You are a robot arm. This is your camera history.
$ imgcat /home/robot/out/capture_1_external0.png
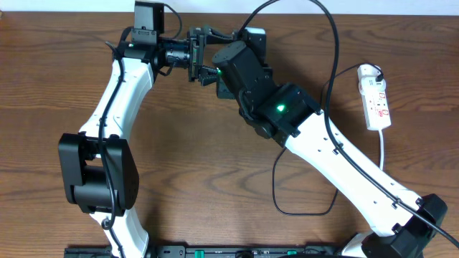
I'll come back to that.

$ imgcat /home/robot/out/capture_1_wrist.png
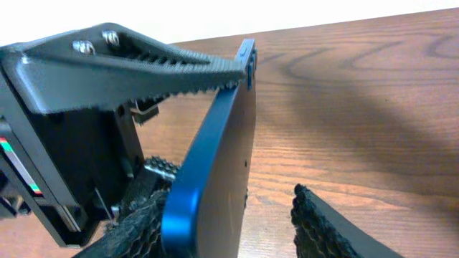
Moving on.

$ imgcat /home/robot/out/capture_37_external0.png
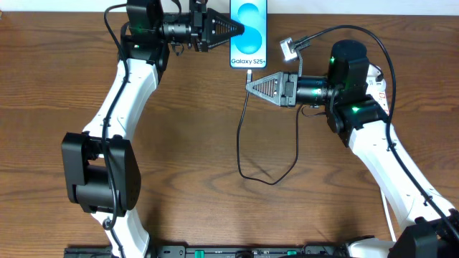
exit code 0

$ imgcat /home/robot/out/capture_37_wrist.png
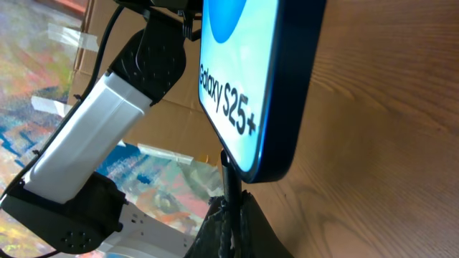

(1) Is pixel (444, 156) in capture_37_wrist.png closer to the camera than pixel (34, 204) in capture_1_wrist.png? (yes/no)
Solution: No
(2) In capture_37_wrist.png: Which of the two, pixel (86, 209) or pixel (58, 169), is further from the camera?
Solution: pixel (86, 209)
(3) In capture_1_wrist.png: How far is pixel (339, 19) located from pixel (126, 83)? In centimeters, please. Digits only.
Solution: 49.7
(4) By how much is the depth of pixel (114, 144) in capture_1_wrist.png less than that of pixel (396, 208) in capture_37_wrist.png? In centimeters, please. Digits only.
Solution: 16.8
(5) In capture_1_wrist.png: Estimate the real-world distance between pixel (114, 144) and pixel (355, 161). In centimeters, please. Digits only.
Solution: 34.4
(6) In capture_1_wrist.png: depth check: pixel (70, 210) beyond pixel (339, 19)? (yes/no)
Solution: No
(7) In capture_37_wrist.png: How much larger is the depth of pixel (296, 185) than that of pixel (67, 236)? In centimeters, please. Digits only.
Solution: 21.9
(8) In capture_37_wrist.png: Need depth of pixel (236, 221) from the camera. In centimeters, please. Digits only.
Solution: 7.6
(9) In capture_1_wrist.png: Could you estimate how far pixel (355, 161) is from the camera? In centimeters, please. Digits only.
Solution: 35.6
